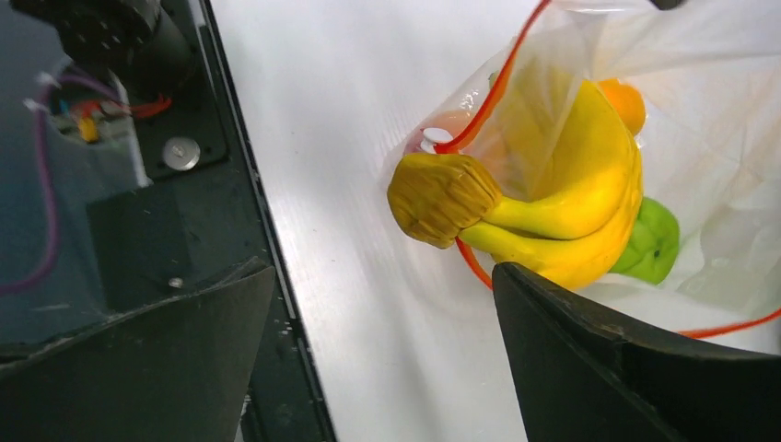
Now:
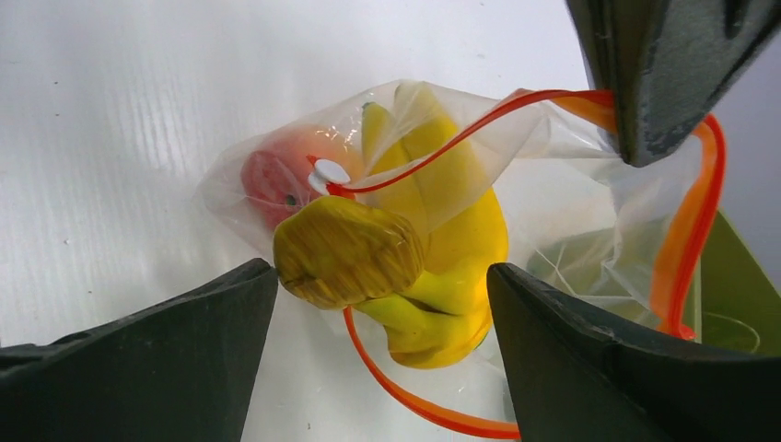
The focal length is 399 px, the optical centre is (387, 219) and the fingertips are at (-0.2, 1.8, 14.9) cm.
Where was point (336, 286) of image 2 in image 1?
[434, 223]
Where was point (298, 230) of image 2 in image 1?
[396, 186]
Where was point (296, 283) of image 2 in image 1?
[409, 228]
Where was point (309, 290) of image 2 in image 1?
[419, 231]
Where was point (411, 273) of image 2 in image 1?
[483, 200]
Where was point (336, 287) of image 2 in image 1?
[434, 224]
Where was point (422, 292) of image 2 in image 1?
[510, 218]
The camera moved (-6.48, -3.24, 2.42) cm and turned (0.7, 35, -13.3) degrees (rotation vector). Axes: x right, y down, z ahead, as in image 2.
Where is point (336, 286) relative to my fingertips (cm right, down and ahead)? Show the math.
Same point in image 1: (434, 223)
Lens distortion: small
With the camera's turn undone = (434, 223) rotated by (-0.7, -35, 13.3) degrees = (172, 209)
Disparity in x = 172 - 336 = -164 px
Pixels from centre = 172 - 387 = -215 px
Depth = (focal length × move right - pixels from centre × move ahead) / disparity = (399 × (-6.48) - (-215) × 2.42) / (-164) = (-2585.52 - (-520.3)) / (-164) = -2065.22 / (-164) = 12.6 cm
Right of the camera = (x - centre x) × depth / focal length = (336 - 387) × 12.6 / 399 = -1.6 cm
Down from the camera = (y - centre y) × depth / focal length = (286 - 219) × 12.6 / 399 = 2.1 cm
Offset = (right, down, depth) - fingertips = (-1.6, 2.1, 12.6) - (-0.2, 1.8, 14.9) = (-1.4, 0.3, -2.3) cm
Would closing now pinch that exact spot? maybe
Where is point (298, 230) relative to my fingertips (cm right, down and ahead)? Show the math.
Same point in image 1: (396, 186)
Lens distortion: small
With the camera's turn undone = (396, 186) rotated by (-0.7, -35, 13.3) degrees = (133, 156)
Disparity in x = 133 - 298 = -165 px
Pixels from centre = 133 - 387 = -254 px
Depth = (focal length × move right - pixels from centre × move ahead) / disparity = (399 × (-6.48) - (-254) × 2.42) / (-165) = (-2585.52 - (-614.68)) / (-165) = -1970.84 / (-165) = 11.9 cm
Right of the camera = (x - centre x) × depth / focal length = (298 - 387) × 11.9 / 399 = -2.7 cm
Down from the camera = (y - centre y) × depth / focal length = (230 - 219) × 11.9 / 399 = 0.3 cm
Offset = (right, down, depth) - fingertips = (-2.7, 0.3, 11.9) - (-0.2, 1.8, 14.9) = (-2.5, -1.5, -3.0) cm
Would closing now pinch that exact spot? no
